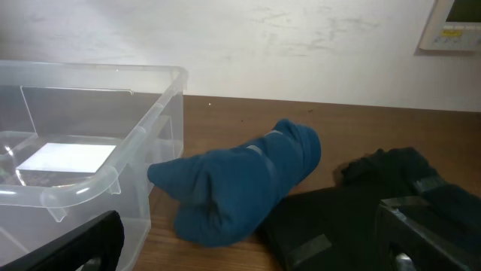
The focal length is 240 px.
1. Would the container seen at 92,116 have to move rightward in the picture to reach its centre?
Yes.
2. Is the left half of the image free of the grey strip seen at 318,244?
Yes.
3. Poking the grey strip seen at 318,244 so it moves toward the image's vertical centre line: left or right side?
Right.
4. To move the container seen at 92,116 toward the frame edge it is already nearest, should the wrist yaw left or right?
Right.
